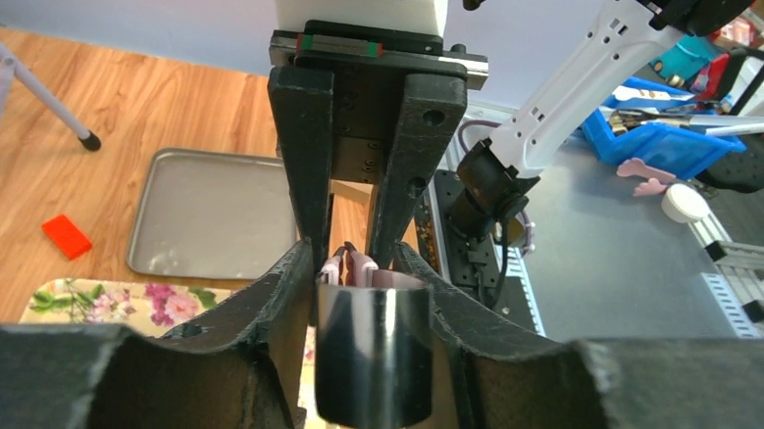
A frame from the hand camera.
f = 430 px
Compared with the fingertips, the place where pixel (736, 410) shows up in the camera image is lower.
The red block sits 42 cm from the gripper's fingertips.
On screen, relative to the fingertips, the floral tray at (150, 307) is lower.
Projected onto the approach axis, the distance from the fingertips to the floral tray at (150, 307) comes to 10 cm.
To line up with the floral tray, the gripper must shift left.
